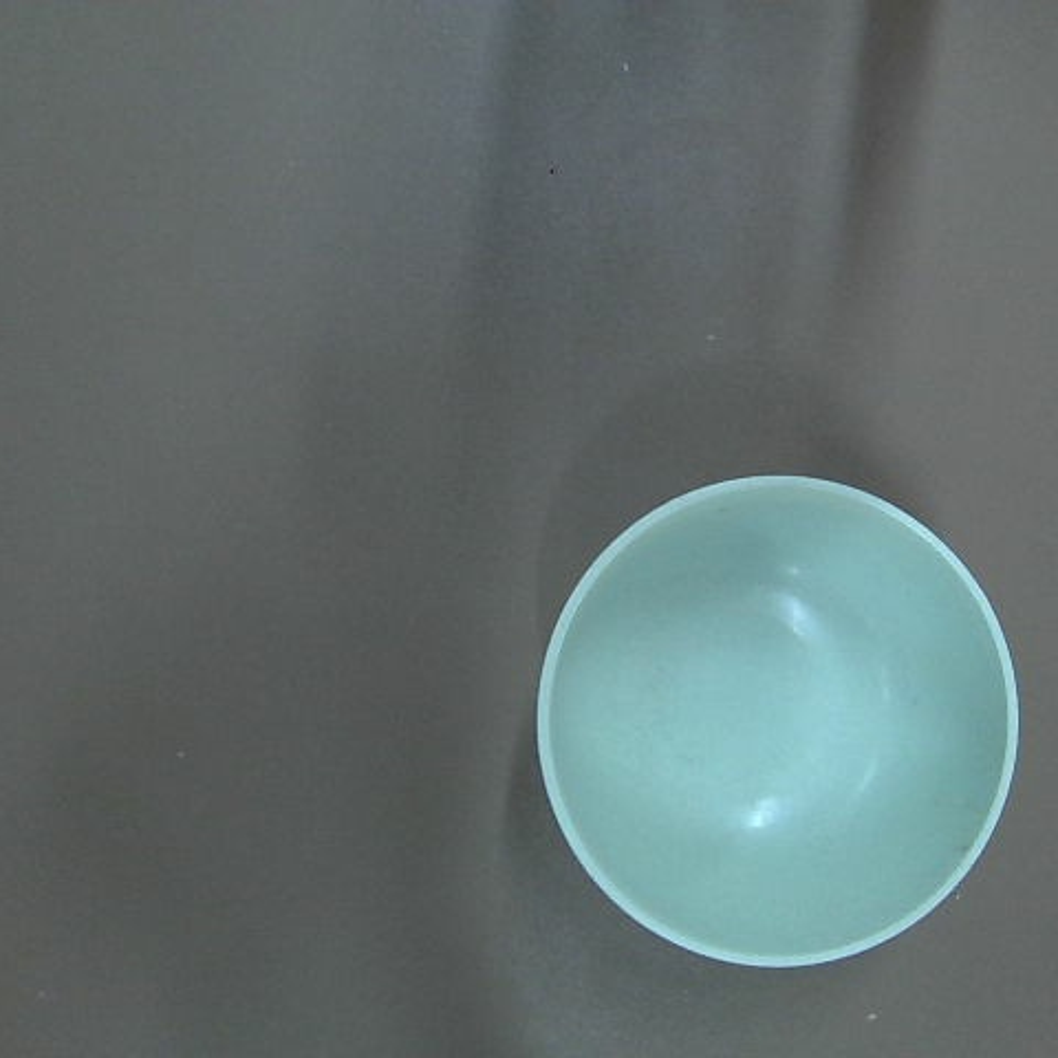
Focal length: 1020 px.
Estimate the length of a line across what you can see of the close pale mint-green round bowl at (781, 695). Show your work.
True size ≈ 13.5 cm
Edges: (778, 477), (778, 964)
Size in pixels = 964 - 477 = 487 px
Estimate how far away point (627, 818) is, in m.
0.313
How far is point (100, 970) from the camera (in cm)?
32.1
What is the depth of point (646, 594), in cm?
32.4
